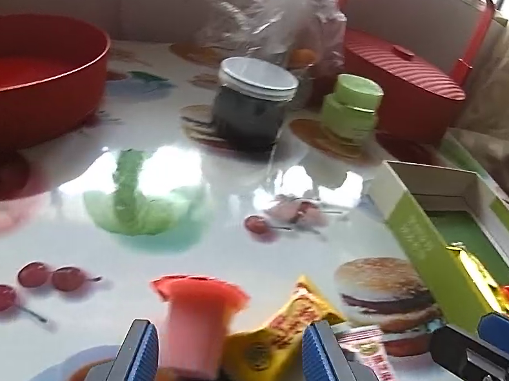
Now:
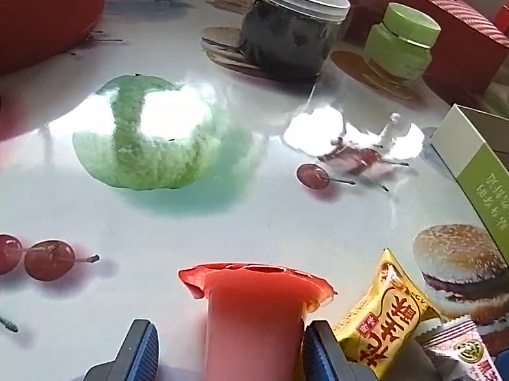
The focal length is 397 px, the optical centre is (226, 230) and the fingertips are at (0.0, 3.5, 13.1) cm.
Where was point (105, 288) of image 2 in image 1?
[105, 297]
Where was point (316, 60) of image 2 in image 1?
[272, 130]
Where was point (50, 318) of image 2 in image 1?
[69, 315]
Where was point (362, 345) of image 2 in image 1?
[272, 335]
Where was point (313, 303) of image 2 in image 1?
[231, 301]
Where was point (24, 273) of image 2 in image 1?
[51, 286]
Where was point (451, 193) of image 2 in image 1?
[379, 233]
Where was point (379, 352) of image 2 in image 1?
[285, 341]
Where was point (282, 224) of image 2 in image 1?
[231, 259]
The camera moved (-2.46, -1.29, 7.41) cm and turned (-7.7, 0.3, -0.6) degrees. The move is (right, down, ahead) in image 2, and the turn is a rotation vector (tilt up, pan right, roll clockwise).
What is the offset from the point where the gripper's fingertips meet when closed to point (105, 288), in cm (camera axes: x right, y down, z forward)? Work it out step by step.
In image 1: (105, 297)
Lens distortion: small
Corrected for the turn = (105, 297) rotated by (7.7, -0.3, 0.6) degrees = (104, 242)
Parallax in y = 242 - 288 = -46 px
Pixels from centre = 242 - 230 = 12 px
Depth = (focal length * move down - pixels from centre * move ahead) / parallax = (397 * (-1.29) - 12 * 7.41) / (-46) = (-512.13 - 88.92) / (-46) = -601.05 / (-46) = 13.1 cm
Right of the camera: about -4.2 cm
Down from the camera: about 2.0 cm
From the fingertips = (right, down, depth) - fingertips = (-4.2, 2.0, 13.1) - (0.0, 3.5, 13.1) = (-4.2, -1.5, 0.0) cm
Between the fingers? maybe
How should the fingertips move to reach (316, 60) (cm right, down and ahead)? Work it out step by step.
In image 1: (272, 130)
Lens distortion: too large to triangulate
Depth: about 26.5 cm
Right of the camera: about 6.6 cm
Down from the camera: about -12.3 cm
From the fingertips = (right, down, depth) - fingertips = (6.6, -12.3, 26.5) - (0.0, 3.5, 13.1) = (6.6, -15.8, 13.4) cm
Between the fingers? no
